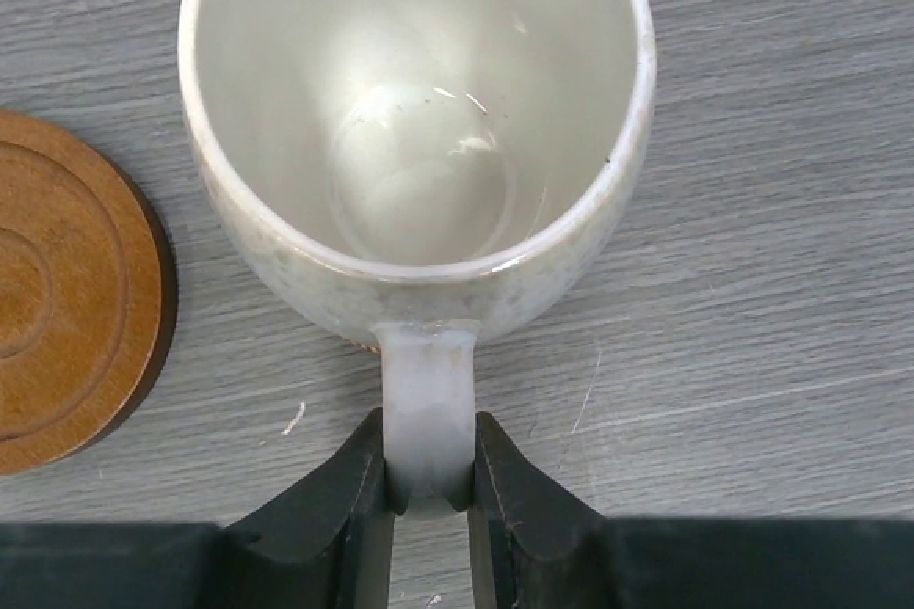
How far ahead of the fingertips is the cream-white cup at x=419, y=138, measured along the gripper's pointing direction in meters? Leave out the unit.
0.062

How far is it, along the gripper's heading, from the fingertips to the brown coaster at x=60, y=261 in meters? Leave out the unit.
0.056

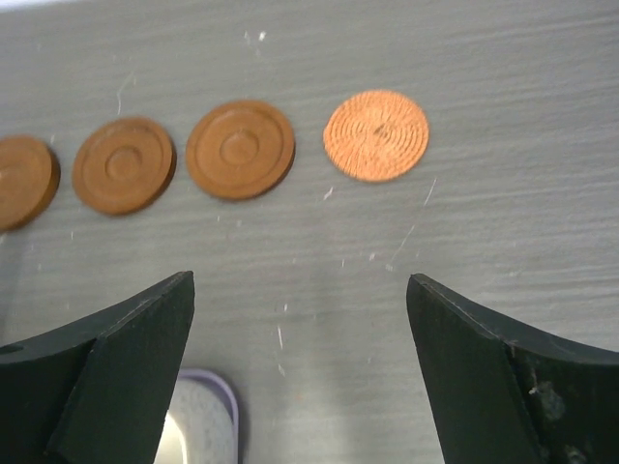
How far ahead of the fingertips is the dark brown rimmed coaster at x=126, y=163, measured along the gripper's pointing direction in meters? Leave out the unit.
0.223

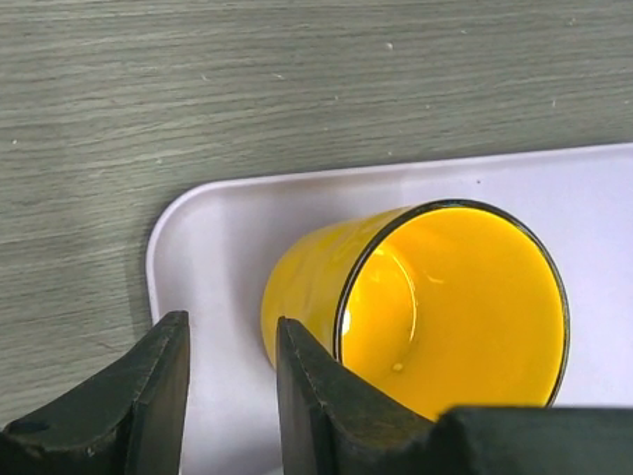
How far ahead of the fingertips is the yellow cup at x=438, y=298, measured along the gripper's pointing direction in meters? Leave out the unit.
0.058

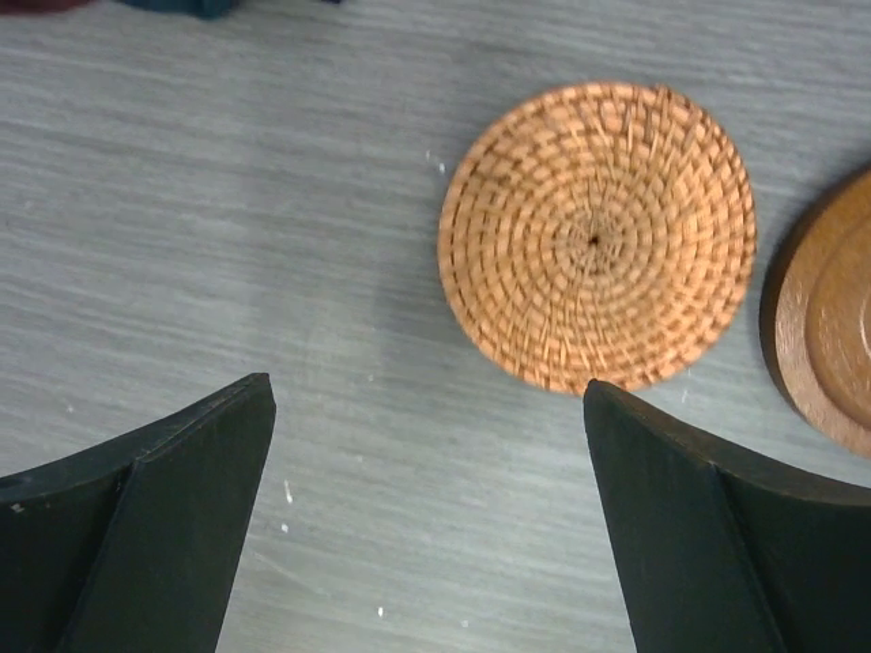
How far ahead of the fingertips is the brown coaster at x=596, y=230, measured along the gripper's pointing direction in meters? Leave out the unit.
0.058

